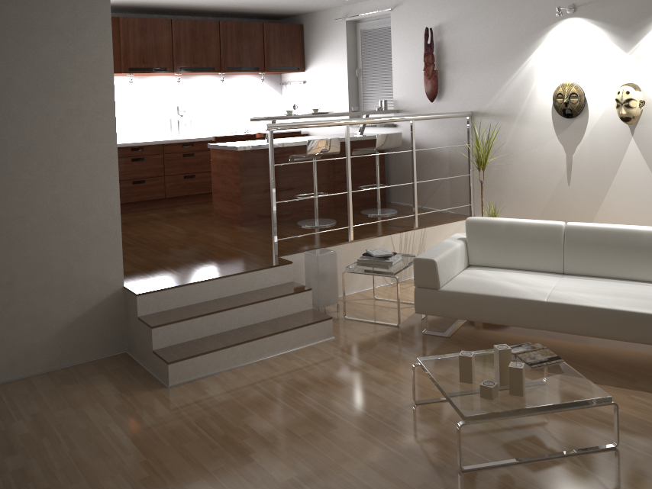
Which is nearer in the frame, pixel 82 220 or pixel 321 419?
pixel 321 419

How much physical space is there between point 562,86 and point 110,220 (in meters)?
3.78

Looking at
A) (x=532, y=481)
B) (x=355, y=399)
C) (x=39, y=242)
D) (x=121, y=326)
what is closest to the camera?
(x=532, y=481)

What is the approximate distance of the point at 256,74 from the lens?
901 centimetres

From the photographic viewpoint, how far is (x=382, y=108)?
741cm

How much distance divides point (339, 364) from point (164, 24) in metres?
4.91

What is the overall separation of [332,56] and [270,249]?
3506mm

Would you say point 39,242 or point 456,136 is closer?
point 39,242

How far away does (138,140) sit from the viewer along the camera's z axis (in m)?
7.88

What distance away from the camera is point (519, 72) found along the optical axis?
590 centimetres

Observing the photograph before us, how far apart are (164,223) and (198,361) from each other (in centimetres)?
294

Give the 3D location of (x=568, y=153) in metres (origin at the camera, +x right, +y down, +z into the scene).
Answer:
(2.08, -0.77, 5.65)

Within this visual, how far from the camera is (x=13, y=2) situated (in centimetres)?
399

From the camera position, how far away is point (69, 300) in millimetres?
4549

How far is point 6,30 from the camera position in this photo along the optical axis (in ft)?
13.1

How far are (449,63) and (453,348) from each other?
3195 millimetres

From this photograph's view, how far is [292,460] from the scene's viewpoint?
3.38 m

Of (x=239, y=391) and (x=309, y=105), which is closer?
(x=239, y=391)

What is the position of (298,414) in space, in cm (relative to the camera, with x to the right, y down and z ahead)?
(-15, 89, 382)

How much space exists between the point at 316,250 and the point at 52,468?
2.53m

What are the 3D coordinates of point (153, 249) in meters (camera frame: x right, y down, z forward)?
(-1.47, 0.03, 5.84)

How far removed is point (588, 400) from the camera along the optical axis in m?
3.26

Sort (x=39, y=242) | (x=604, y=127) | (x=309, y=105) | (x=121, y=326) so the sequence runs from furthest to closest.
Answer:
(x=309, y=105) → (x=604, y=127) → (x=121, y=326) → (x=39, y=242)
